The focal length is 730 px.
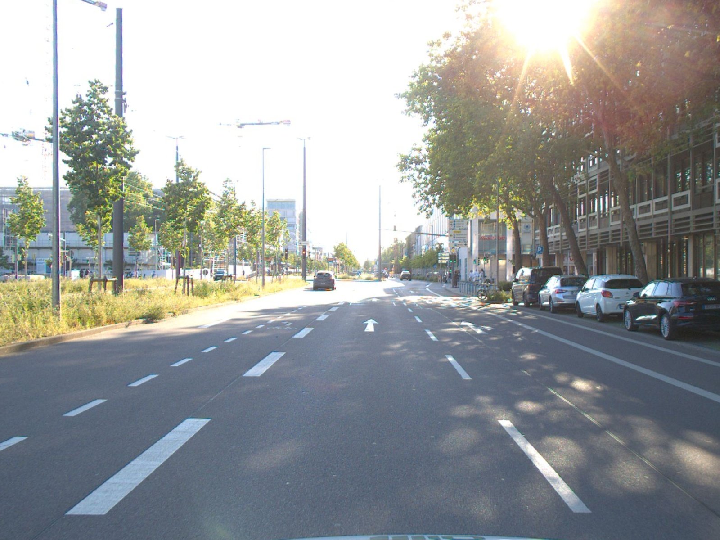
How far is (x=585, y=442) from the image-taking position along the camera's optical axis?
21.5ft

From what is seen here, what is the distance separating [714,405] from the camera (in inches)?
335

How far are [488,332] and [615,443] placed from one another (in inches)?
476

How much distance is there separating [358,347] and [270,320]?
766cm

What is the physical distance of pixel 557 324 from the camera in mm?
21798

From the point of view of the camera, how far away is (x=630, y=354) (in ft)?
45.7

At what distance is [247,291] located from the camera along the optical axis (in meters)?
38.6

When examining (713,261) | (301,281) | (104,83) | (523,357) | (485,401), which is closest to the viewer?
(485,401)

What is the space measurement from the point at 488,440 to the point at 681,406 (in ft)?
10.5

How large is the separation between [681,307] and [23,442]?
14953 millimetres

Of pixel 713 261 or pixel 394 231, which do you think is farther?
pixel 394 231

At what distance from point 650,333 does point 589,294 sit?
6.05 m

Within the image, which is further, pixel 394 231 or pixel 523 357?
pixel 394 231

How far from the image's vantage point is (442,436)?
6797 millimetres

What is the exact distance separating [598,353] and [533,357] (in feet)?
5.75

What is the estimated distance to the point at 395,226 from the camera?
7488 centimetres

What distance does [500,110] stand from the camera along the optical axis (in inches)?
1302

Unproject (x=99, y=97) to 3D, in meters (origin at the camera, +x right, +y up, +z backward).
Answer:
(-7.09, 4.48, -20.06)

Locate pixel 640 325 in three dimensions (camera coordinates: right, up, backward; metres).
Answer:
(8.21, -1.55, -20.94)

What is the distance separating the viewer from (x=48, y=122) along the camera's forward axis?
19741mm

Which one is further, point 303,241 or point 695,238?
point 303,241

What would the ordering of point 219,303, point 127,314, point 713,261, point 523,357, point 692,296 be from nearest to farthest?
point 523,357, point 692,296, point 127,314, point 219,303, point 713,261

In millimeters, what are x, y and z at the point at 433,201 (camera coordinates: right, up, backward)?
(5172, 4594, -51207)
